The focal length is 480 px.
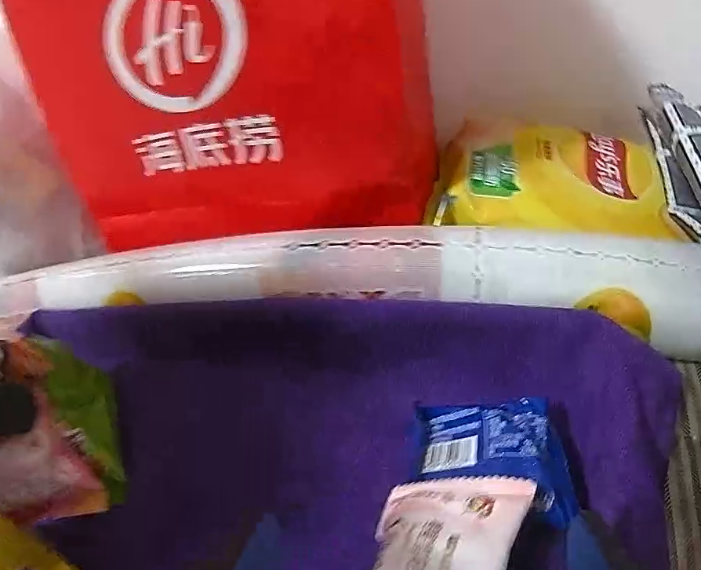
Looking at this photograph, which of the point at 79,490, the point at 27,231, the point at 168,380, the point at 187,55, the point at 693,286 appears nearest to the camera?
the point at 79,490

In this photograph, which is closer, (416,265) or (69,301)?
(416,265)

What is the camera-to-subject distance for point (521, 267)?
0.198 m

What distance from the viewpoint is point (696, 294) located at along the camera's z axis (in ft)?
0.573

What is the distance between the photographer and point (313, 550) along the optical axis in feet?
0.523

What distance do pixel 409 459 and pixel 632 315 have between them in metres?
0.113

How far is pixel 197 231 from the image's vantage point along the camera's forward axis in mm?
288

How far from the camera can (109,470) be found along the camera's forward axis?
191mm

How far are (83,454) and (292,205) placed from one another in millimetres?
163

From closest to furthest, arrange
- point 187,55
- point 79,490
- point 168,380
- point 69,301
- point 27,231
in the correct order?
point 79,490, point 187,55, point 168,380, point 69,301, point 27,231

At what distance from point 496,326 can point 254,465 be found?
0.387ft

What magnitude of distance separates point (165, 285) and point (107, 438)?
8.2cm

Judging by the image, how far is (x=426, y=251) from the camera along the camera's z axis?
0.209 metres

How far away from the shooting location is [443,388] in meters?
0.196

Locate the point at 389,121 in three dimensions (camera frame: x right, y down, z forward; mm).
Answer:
(16, -77, 216)

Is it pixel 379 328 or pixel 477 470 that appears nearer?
pixel 477 470

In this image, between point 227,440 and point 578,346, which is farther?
point 227,440

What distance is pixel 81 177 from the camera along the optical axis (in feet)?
0.926

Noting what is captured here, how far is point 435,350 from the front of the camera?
0.202 meters

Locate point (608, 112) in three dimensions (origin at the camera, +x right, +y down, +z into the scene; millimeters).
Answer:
(170, -129, 288)

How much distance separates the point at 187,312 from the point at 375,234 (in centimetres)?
10.0

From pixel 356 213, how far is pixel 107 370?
163mm

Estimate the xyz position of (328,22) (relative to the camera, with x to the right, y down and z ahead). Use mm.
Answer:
(-14, -115, 188)
